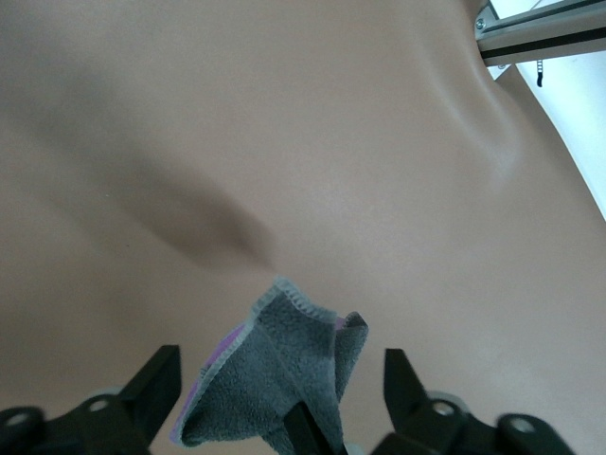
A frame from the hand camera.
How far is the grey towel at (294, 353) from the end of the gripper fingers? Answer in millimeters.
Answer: My estimate: 18 mm.
